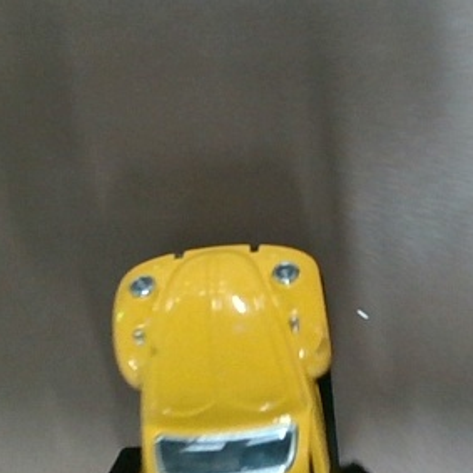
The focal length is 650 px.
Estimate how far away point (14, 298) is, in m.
0.156
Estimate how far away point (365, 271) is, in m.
0.150
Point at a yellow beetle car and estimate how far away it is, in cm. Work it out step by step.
Pixel: (221, 328)
Edge pixels: (143, 451), (326, 436)
Apparent size = sqrt((326 - 143)^2 + (451 - 436)^2) = 184 px
True size: about 3.7 cm
Distance from the camera = focal length * true size / apparent size = 650 * 3.7 / 184 = 13.1 cm
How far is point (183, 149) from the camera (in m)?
0.145
